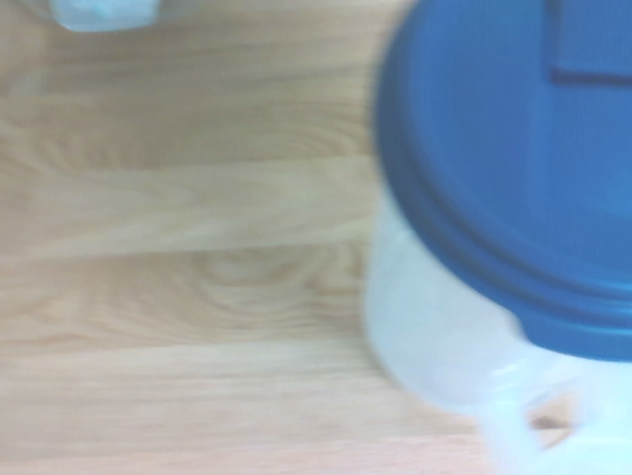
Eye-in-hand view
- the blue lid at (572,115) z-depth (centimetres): 21.6
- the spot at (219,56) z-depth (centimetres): 46.7
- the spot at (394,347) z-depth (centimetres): 36.4
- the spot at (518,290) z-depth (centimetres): 20.8
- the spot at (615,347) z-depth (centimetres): 21.3
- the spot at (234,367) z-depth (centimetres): 39.9
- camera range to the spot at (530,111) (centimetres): 21.6
